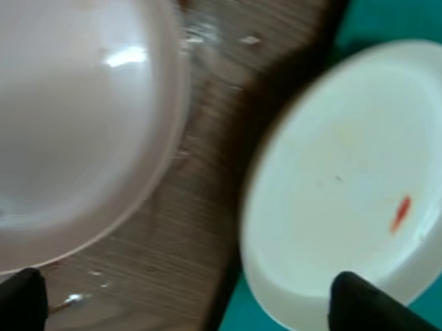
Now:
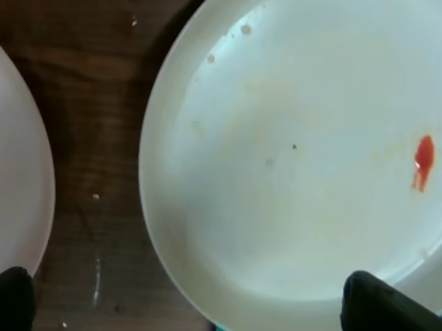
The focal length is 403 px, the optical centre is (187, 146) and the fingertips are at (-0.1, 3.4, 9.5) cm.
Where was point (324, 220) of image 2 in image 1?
[331, 235]
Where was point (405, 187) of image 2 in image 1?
[383, 227]
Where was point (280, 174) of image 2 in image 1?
[323, 193]
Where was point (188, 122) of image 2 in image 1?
[289, 138]
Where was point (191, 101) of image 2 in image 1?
[293, 124]
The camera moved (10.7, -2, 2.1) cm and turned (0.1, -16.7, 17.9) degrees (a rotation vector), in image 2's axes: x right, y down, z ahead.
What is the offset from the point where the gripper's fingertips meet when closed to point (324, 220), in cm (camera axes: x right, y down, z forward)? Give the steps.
Match in image 1: (331, 235)
Lens distortion: small
With the camera's turn undone = (331, 235) rotated by (-0.1, 16.7, -17.9) degrees = (508, 174)
Parallax in x = 508 - 324 = 184 px
Pixels from centre = 508 - 187 = 321 px
Depth = (focal length · move right - pixels from centre · move ahead) / parallax = (403 · 10.7 - 321 · 2.1) / 184 = (4312.1 - 674.1) / 184 = 3638 / 184 = 19.8 cm
Right of the camera = (x - centre x) · depth / focal length = (324 - 187) · 19.8 / 403 = 6.7 cm
Down from the camera = (y - centre y) · depth / focal length = (220 - 146) · 19.8 / 403 = 3.6 cm
Offset = (right, down, depth) - fingertips = (6.7, 3.6, 19.8) - (-0.1, 3.4, 9.5) = (6.8, 0.2, 10.3) cm
Between the fingers? no
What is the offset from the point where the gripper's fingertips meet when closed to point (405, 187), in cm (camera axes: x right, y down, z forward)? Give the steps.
Match in image 1: (383, 227)
Lens distortion: small
With the camera's turn undone = (383, 227) rotated by (-0.1, 16.7, -17.9) degrees = (578, 146)
Parallax in x = 578 - 405 = 173 px
Pixels from centre = 578 - 187 = 391 px
Depth = (focal length · move right - pixels from centre · move ahead) / parallax = (403 · 10.7 - 391 · 2.1) / 173 = (4312.1 - 821.1) / 173 = 3491 / 173 = 20.2 cm
Right of the camera ≈ 11.1 cm
Down from the camera ≈ 2.1 cm
Offset = (right, down, depth) - fingertips = (11.1, 2.1, 20.2) - (-0.1, 3.4, 9.5) = (11.2, -1.3, 10.7) cm
Between the fingers? no
